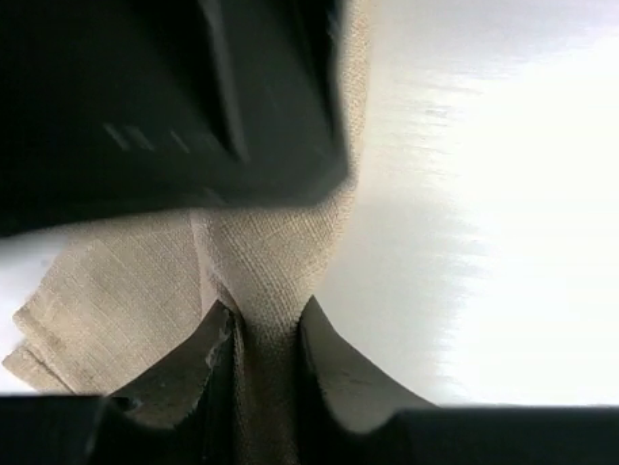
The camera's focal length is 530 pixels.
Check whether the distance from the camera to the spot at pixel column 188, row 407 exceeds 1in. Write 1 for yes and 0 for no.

1

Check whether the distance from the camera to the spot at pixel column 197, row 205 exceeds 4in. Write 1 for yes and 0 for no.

0

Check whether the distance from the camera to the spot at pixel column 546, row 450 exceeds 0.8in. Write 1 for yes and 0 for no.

1

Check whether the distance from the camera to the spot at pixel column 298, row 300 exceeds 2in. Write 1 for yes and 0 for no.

1

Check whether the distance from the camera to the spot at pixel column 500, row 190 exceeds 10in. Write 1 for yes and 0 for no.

0

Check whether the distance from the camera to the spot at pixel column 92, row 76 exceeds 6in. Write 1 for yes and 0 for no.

0

